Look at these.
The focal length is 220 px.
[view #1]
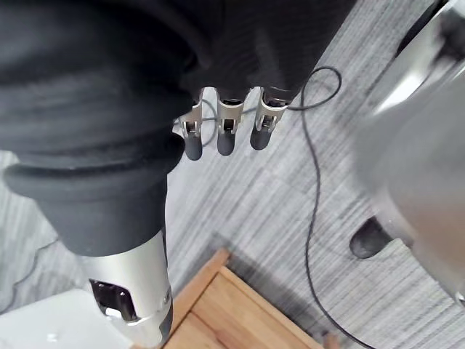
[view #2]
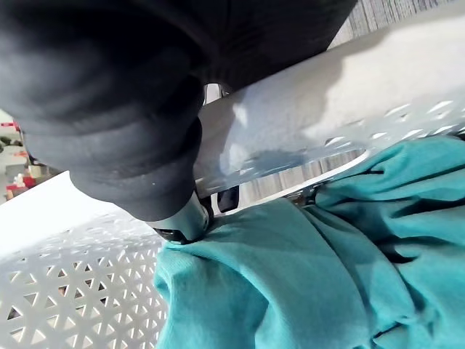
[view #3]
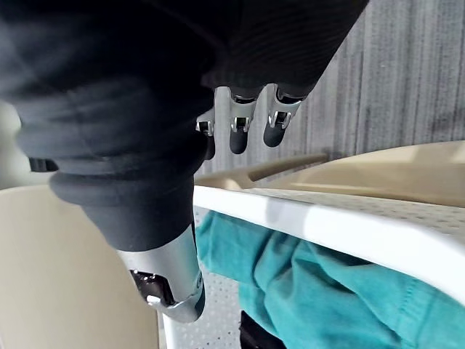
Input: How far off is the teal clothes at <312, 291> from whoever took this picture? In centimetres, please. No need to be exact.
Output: 16
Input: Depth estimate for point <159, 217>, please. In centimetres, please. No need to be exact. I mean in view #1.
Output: 7
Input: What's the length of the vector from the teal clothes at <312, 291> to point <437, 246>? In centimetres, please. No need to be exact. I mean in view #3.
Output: 11
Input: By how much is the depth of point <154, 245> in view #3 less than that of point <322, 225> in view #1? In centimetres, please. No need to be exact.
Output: 53
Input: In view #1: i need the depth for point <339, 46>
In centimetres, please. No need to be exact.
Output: 51
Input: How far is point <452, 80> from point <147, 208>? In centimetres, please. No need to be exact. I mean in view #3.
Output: 63
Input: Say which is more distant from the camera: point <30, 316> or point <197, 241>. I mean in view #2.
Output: point <30, 316>
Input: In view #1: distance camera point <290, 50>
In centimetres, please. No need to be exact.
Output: 7
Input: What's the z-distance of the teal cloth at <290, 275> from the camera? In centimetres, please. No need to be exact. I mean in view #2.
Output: 9
